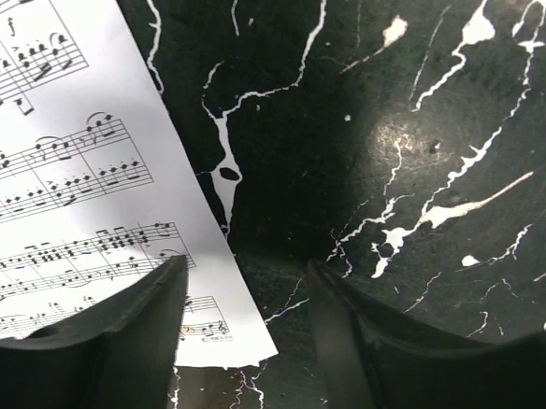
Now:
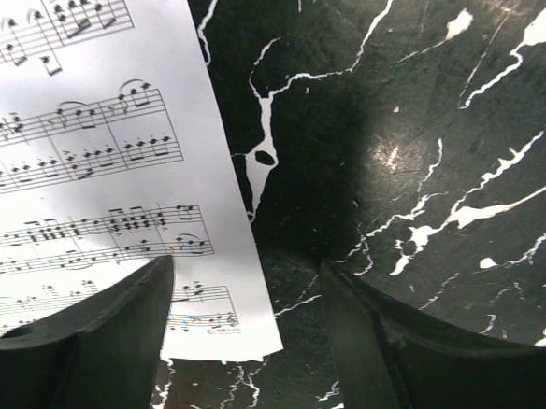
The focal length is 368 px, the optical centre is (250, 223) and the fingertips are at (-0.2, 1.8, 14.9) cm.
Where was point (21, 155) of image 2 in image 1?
[11, 187]
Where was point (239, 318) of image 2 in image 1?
[230, 326]
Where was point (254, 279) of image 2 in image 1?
[237, 288]
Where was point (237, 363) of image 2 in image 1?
[237, 369]
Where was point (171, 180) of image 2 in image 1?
[146, 201]
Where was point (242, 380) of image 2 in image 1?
[246, 384]
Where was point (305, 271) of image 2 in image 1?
[287, 278]
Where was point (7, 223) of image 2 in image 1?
[9, 249]
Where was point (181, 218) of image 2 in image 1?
[161, 235]
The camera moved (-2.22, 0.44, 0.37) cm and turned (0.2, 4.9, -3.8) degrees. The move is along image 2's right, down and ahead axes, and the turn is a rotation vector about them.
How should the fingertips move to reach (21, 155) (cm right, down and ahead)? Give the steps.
Same point in image 1: (11, 187)
Lens distortion: small
Corrected for the turn = (11, 187) rotated by (-0.2, -4.9, 3.8) degrees = (-33, 168)
Shift in x = -33 - 21 = -54 px
Pixels from centre = -33 - 250 = -283 px
Depth = (focal length · move right - pixels from centre · move ahead) / shift = (368 · (-2.22) - (-283) · 0.37) / (-54) = (-816.96 - (-104.71)) / (-54) = -712.25 / (-54) = 13.2 cm
Right of the camera = (x - centre x) · depth / focal length = (21 - 250) · 13.2 / 368 = -8.2 cm
Down from the camera = (y - centre y) · depth / focal length = (155 - 223) · 13.2 / 368 = -2.4 cm
From the fingertips = (right, down, depth) - fingertips = (-8.2, -2.4, 13.2) - (-0.2, 1.8, 14.9) = (-8.0, -4.2, -1.7) cm
If I closed now, would that point be between the fingertips? no
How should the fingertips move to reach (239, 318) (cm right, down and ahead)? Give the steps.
Same point in image 1: (230, 326)
Lens distortion: small
Corrected for the turn = (230, 326) rotated by (-0.2, -4.9, 3.8) degrees = (191, 326)
Shift in x = 191 - 239 = -48 px
Pixels from centre = 191 - 250 = -59 px
Depth = (focal length · move right - pixels from centre · move ahead) / shift = (368 · (-2.22) - (-59) · 0.37) / (-48) = (-816.96 - (-21.83)) / (-48) = -795.13 / (-48) = 16.6 cm
Right of the camera = (x - centre x) · depth / focal length = (239 - 250) · 16.6 / 368 = -0.5 cm
Down from the camera = (y - centre y) · depth / focal length = (318 - 223) · 16.6 / 368 = 4.3 cm
From the fingertips = (right, down, depth) - fingertips = (-0.5, 4.3, 16.6) - (-0.2, 1.8, 14.9) = (-0.3, 2.5, 1.7) cm
If I closed now, would that point be between the fingertips? no
